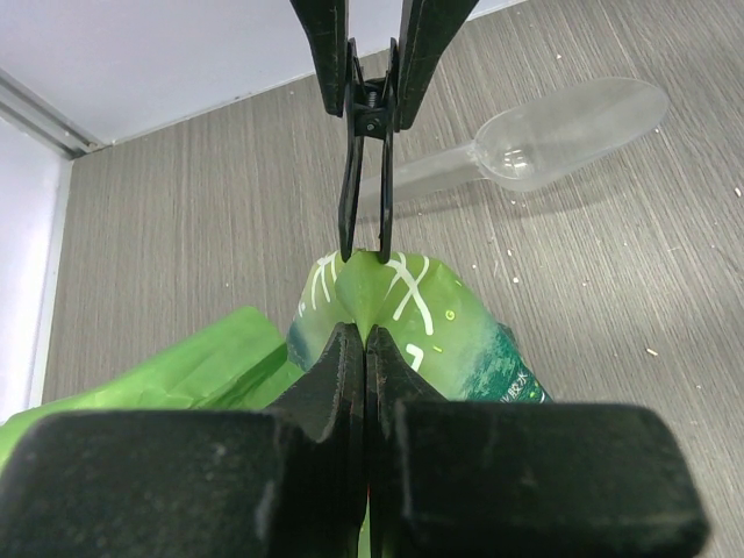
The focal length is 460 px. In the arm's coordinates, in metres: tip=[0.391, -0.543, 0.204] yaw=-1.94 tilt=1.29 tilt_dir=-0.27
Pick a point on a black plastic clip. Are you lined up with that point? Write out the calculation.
Black plastic clip: at (370, 104)
Where the gripper would land, going straight down: (449, 406)
Offset right in the picture ≈ 0.013 m (measured parallel to the ground, though from here the point appears left of the landing spot)
Offset up in the picture ≈ 0.065 m
Picture right, in the arm's axes = (cos(yaw), sin(yaw)) = (cos(-1.94), sin(-1.94)) = (-0.361, -0.933)
Picture up, in the arm's axes = (-sin(yaw), cos(yaw)) = (0.933, -0.361)
Move = offset right * picture right + offset up * picture up = 0.013 * (-0.361, -0.933) + 0.065 * (0.933, -0.361) = (0.056, -0.036) m
New position = tip + move = (0.391, -0.543) + (0.056, -0.036) = (0.447, -0.579) m
Distance to move = sqrt(0.056^2 + (-0.036)^2) = 0.067 m
Lined up (within 0.02 m)? 0.067 >= 0.02, so no
